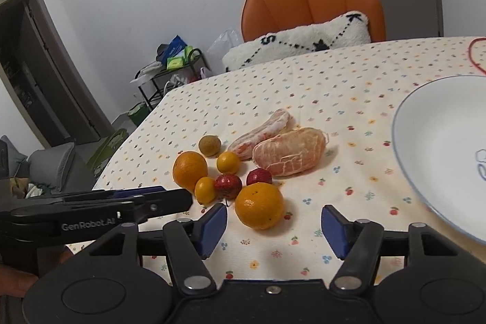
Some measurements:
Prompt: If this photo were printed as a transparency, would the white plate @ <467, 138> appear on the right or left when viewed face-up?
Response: right

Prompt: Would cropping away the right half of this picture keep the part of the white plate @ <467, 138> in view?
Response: no

